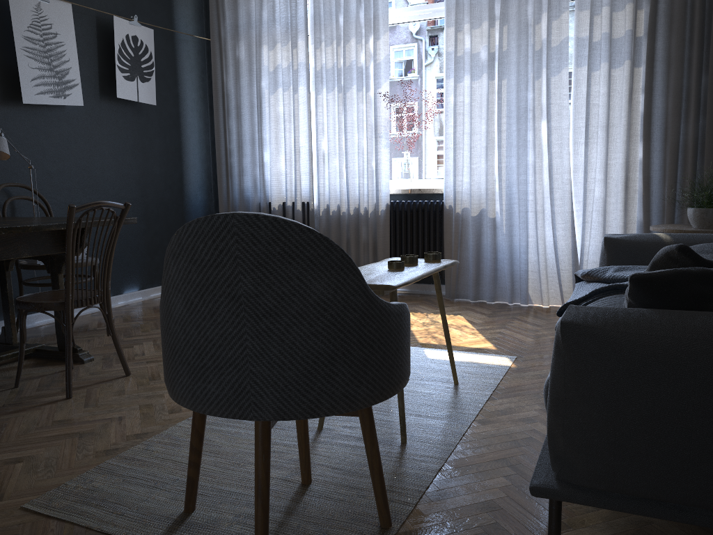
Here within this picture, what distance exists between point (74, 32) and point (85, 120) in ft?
1.90

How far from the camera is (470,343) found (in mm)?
3369

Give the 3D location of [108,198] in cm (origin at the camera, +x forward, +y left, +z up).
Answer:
(455, 183, 58)

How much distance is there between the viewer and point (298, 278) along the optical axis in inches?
50.2

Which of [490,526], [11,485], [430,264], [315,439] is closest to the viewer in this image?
[490,526]

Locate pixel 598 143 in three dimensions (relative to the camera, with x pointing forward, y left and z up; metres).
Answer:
(4.13, -1.62, 0.90)

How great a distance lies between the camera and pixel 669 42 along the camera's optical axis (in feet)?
12.7

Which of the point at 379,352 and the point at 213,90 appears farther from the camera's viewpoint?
the point at 213,90

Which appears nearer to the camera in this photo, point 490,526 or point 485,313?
point 490,526

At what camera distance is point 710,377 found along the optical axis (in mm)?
1116

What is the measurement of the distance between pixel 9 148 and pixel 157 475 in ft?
9.36

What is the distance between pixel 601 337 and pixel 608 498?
1.13 feet

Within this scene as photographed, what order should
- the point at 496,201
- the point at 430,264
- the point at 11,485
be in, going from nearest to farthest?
the point at 11,485 → the point at 430,264 → the point at 496,201

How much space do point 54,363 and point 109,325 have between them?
543mm

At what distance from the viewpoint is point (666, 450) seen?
1.16m

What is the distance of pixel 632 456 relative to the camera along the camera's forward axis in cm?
120

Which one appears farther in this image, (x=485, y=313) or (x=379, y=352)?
(x=485, y=313)

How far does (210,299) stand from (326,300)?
0.81 ft

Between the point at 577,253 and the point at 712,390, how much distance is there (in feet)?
10.8

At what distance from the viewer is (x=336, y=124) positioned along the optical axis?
4.89m

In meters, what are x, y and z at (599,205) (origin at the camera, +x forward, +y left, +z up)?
(4.19, -1.64, 0.48)

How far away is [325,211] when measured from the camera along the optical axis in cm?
503

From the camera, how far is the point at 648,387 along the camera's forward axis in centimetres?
115
